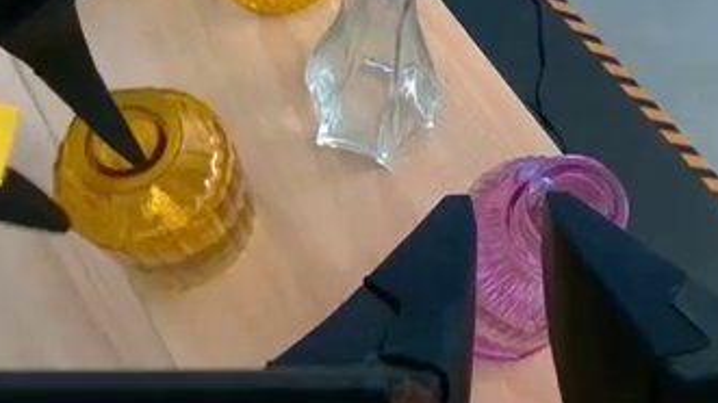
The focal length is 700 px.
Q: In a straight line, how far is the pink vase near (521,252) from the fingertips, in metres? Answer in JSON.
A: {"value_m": 0.114}
